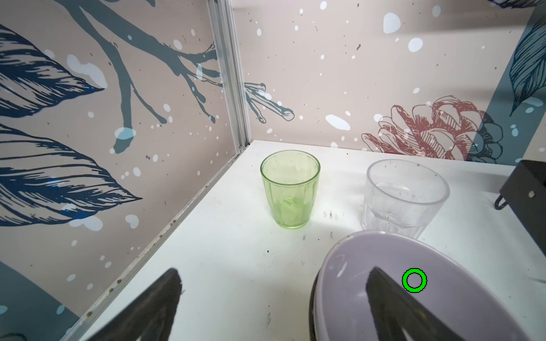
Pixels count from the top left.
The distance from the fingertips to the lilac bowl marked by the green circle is 0.118 m.
